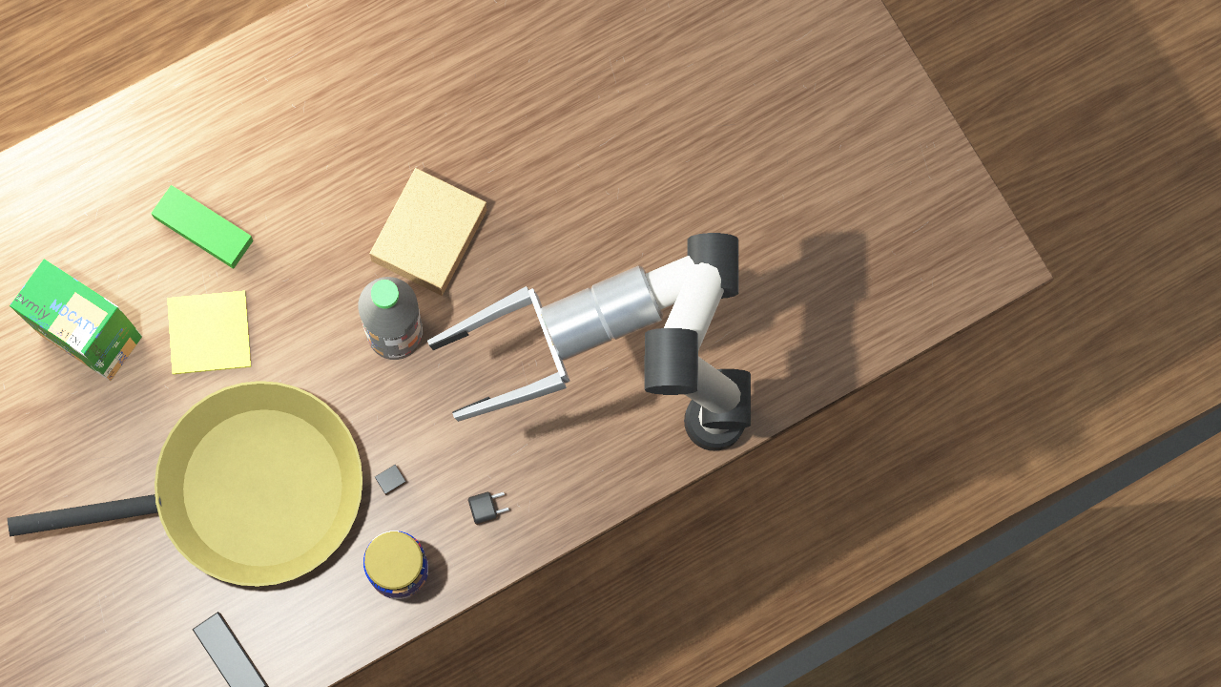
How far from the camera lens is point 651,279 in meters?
2.266

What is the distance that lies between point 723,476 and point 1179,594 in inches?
29.29

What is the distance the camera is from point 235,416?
2.520m

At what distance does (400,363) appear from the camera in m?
2.546

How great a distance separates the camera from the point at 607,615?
10.855ft

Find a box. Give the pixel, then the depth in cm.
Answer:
(76,320), 237.5 cm

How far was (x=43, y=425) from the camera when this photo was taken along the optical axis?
2512 mm

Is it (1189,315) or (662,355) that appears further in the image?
(1189,315)

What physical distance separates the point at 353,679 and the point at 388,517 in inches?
32.90

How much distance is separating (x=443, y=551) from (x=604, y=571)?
0.848 m

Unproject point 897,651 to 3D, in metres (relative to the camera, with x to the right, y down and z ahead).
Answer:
(0.448, 0.481, 3.318)

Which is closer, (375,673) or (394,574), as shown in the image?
(394,574)

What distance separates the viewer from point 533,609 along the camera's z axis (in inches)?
130.14

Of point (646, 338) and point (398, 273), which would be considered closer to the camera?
point (646, 338)

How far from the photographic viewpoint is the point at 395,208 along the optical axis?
2542 mm

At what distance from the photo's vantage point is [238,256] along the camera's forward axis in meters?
2.548

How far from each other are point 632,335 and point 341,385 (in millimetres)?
354

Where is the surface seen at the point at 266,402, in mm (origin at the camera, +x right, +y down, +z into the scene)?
(-407, 69, 2513)
